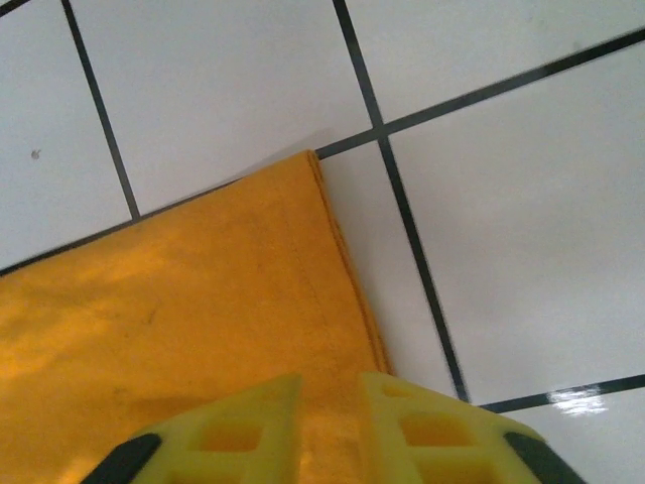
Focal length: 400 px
Of the spot at pixel (572, 35) and the spot at pixel (156, 34), the shallower in depth is the spot at pixel (572, 35).
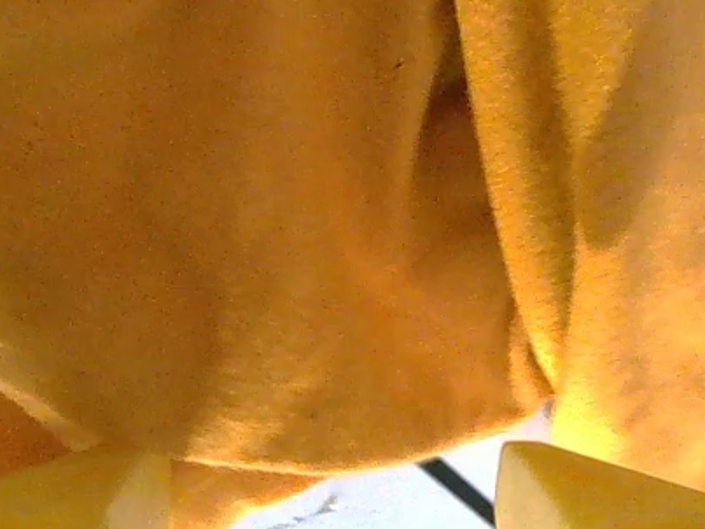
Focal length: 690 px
Of the spot at pixel (249, 70) and the spot at pixel (207, 508), the shallower in depth is the spot at pixel (249, 70).
